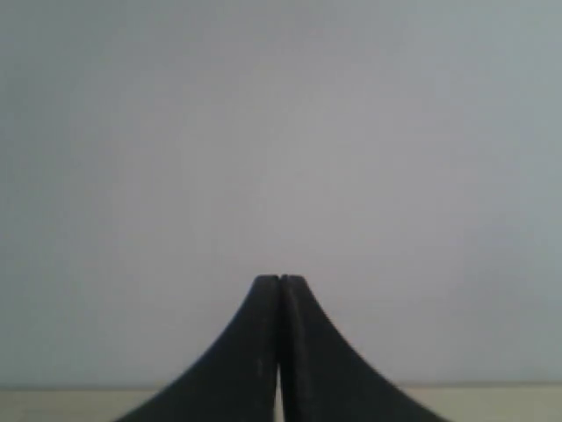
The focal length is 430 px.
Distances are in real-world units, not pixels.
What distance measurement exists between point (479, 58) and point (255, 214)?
0.917ft

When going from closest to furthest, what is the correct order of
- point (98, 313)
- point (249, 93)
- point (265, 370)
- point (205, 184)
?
point (265, 370)
point (249, 93)
point (205, 184)
point (98, 313)

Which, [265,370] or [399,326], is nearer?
[265,370]

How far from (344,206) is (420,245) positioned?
0.110 metres

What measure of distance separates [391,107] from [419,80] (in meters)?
0.037

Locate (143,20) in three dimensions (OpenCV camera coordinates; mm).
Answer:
(-126, -159, 406)

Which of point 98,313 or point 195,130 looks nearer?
point 195,130

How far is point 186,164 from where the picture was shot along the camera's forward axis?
46.3 centimetres

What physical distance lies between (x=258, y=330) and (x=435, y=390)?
25.07 inches

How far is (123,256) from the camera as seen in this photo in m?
0.509

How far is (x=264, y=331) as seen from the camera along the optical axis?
0.086 m

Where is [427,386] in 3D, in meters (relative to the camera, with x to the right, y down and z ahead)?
(0.212, 0.280, 0.627)

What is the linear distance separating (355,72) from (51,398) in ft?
1.838

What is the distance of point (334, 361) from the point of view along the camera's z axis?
0.247ft

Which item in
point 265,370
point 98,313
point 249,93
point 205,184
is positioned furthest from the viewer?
point 98,313

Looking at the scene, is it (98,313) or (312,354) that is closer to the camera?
(312,354)

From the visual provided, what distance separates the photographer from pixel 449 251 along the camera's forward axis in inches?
20.74

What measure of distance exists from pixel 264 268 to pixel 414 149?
22.2 centimetres

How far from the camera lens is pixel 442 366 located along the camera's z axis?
2.010 feet

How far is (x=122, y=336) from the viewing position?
56.3 centimetres

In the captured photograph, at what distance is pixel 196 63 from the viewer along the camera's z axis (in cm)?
42.3

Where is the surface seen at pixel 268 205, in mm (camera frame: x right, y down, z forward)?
(-13, 16, 487)

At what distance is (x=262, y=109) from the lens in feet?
1.451
